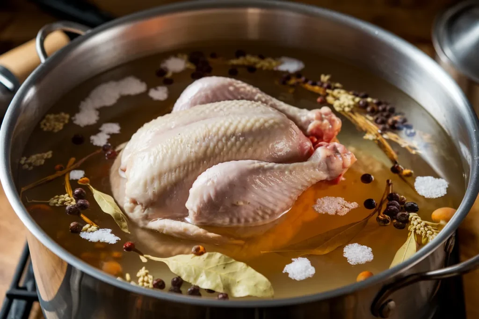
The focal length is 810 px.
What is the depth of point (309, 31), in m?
0.77
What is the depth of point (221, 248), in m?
0.59
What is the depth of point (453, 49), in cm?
78.1
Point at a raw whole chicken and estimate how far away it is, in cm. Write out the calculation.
Position in the image: (225, 160)
Edge pixels: (112, 187), (336, 134)
Size in pixels = sqrt((336 - 112)^2 + (187 - 134)^2) = 230 px
Actual size: about 17.0 cm
Distance from the camera = focal length * actual size / size in pixels = 810 * 17.0 / 230 = 59.9 cm
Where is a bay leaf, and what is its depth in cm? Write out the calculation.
Position in the image: (219, 274)
Edge pixels: (145, 255), (272, 288)
Size in pixels = sqrt((272 - 145)^2 + (288 - 255)^2) = 131 px
Actual size: about 9.3 cm
Distance from the camera = focal length * actual size / size in pixels = 810 * 9.3 / 131 = 57.5 cm
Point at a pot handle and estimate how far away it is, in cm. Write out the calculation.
Position in the image: (54, 28)
Edge pixels: (35, 46), (82, 24)
Size in pixels = sqrt((82 - 35)^2 + (46 - 24)^2) = 52 px
Actual size: about 4.5 cm
Distance from the camera = focal length * actual size / size in pixels = 810 * 4.5 / 52 = 70.1 cm
